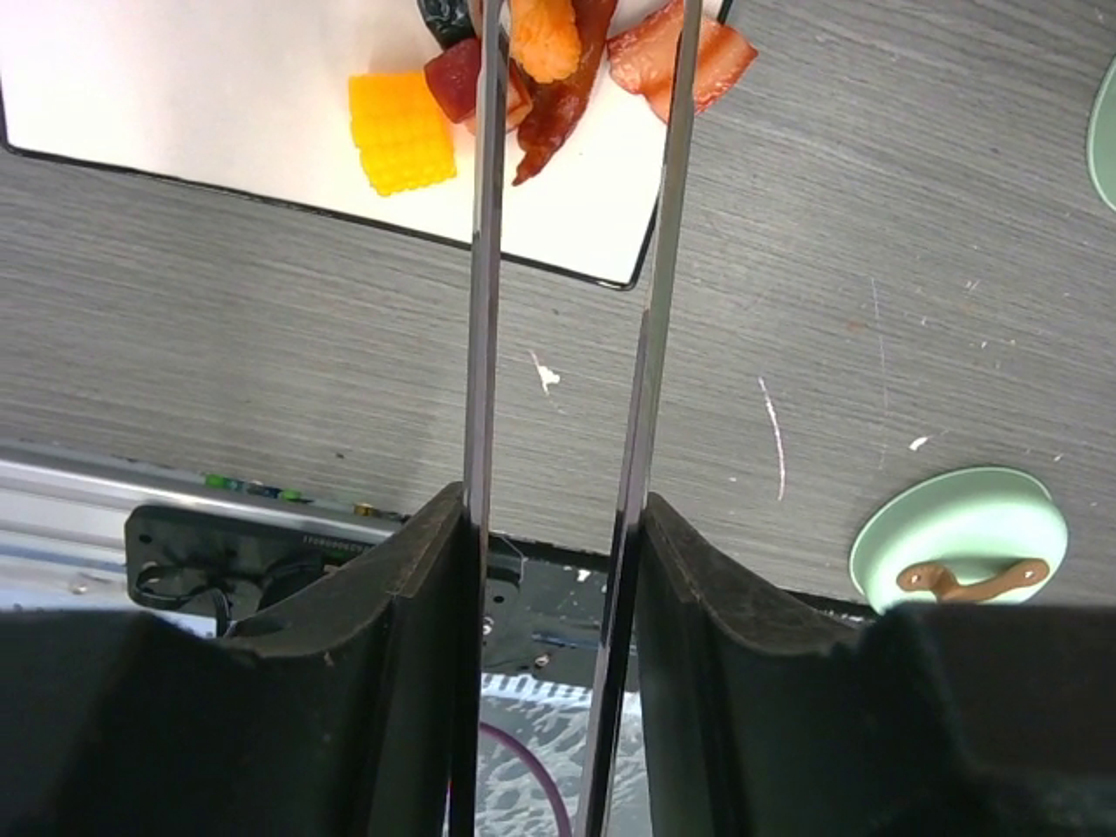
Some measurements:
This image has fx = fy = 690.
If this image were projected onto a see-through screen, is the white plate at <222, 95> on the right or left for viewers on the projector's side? left
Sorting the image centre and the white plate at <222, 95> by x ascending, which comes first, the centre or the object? the object
